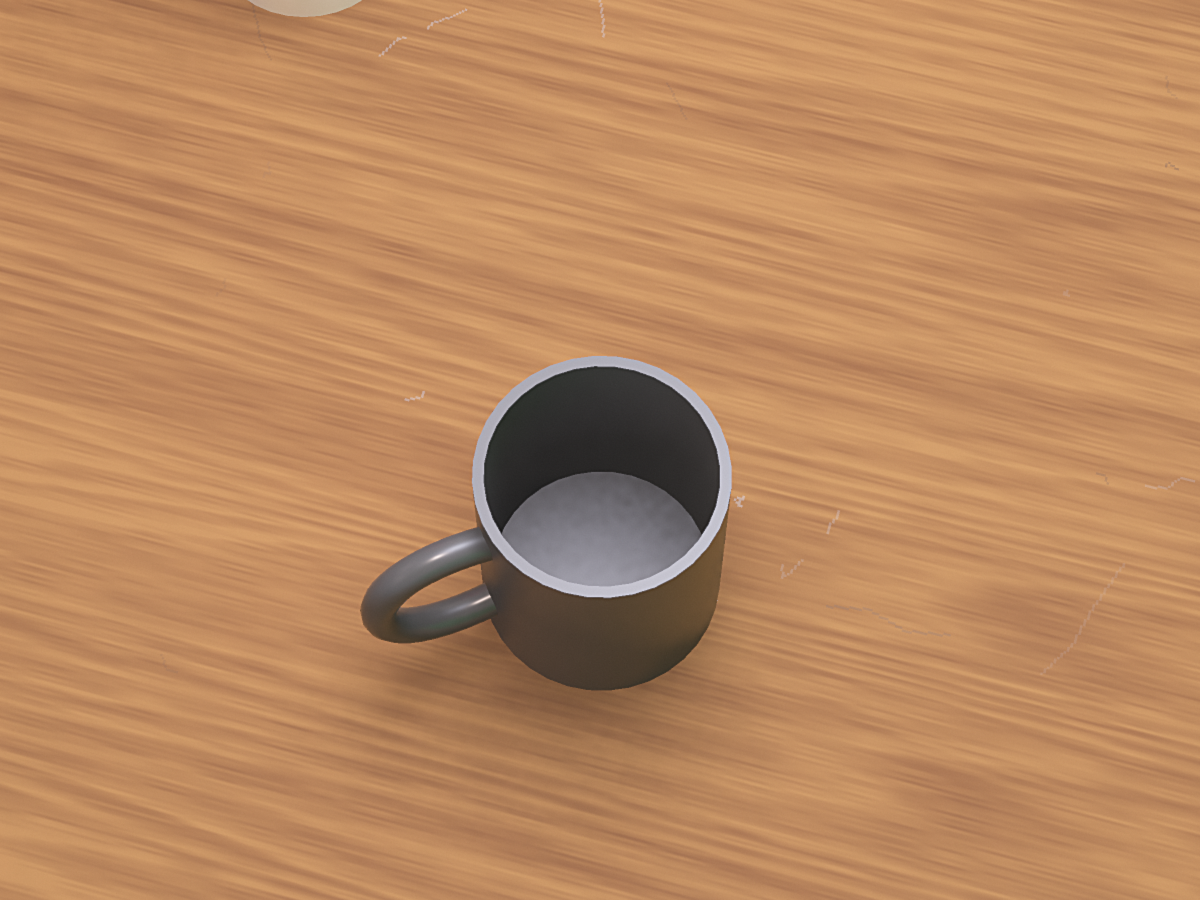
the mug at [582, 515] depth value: 34 inches.
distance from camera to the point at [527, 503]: 34 inches.
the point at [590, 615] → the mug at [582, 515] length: 3 inches.
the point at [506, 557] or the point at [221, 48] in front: The point at [506, 557].
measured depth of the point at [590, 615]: 31 inches.
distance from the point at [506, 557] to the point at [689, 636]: 3 inches.
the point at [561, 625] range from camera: 31 inches.
